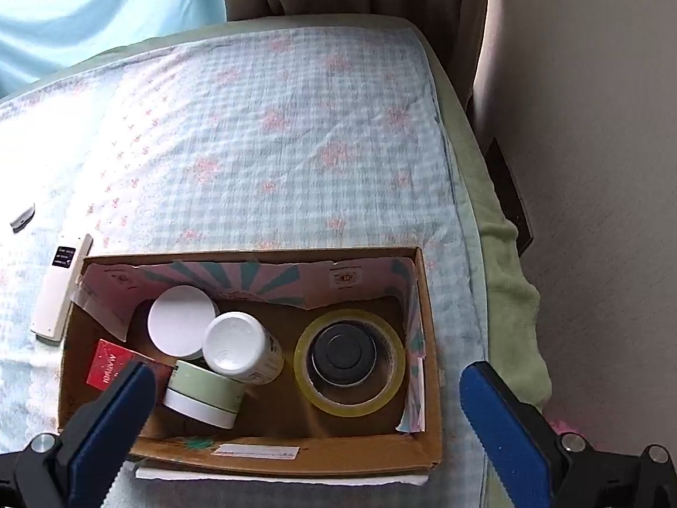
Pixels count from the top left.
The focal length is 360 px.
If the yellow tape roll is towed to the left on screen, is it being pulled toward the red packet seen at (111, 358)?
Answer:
yes
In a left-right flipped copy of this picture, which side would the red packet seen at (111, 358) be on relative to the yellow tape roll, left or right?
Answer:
right
